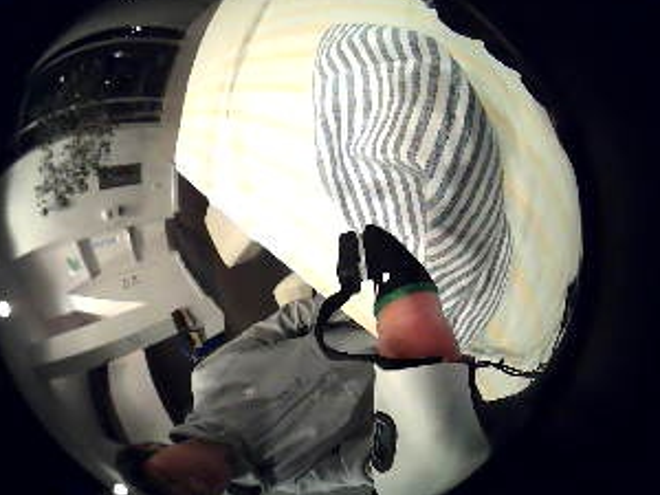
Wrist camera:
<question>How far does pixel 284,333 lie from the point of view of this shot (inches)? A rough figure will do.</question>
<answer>About 18 in</answer>
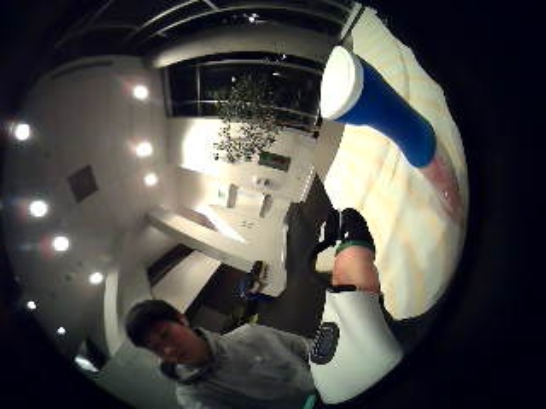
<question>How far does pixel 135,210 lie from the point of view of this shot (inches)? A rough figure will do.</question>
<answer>About 119 in</answer>
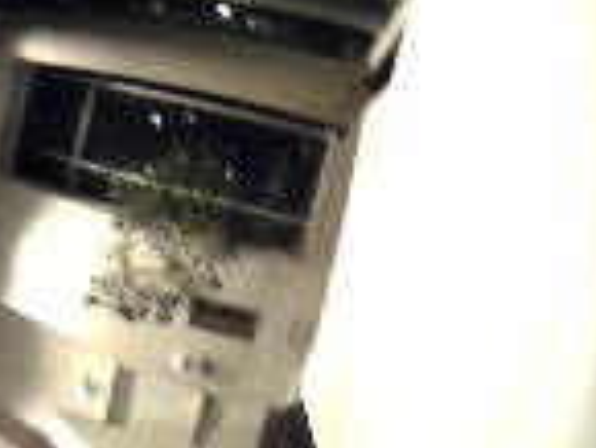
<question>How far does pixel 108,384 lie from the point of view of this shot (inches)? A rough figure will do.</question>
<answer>About 122 in</answer>
